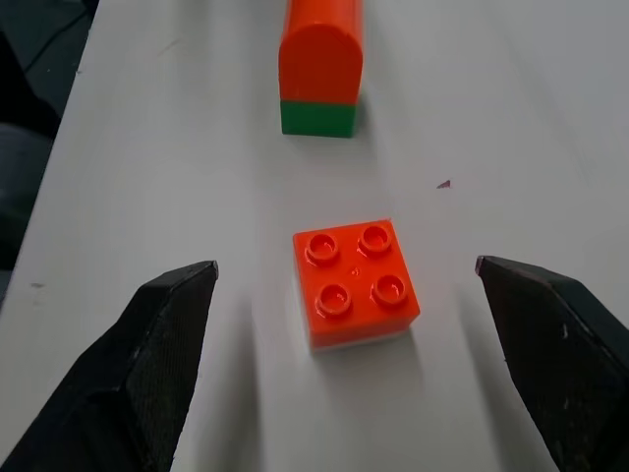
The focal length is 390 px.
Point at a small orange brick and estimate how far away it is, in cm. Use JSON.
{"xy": [357, 287], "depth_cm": 11.0}
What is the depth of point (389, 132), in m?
0.184
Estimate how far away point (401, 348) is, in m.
0.134
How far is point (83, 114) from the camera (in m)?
0.186
